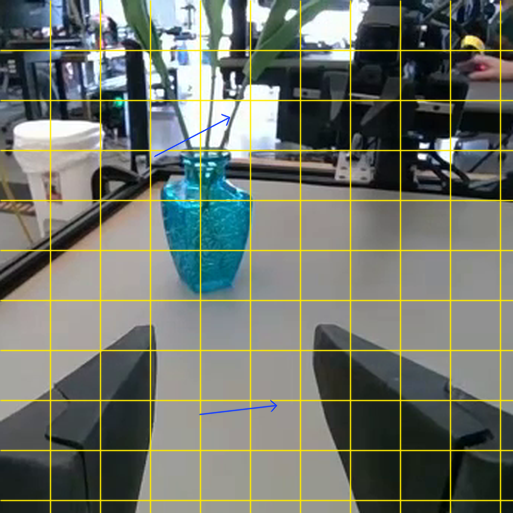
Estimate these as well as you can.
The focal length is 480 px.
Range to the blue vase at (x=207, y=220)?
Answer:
around 16.8 inches
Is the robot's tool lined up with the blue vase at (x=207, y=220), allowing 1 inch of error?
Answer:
no
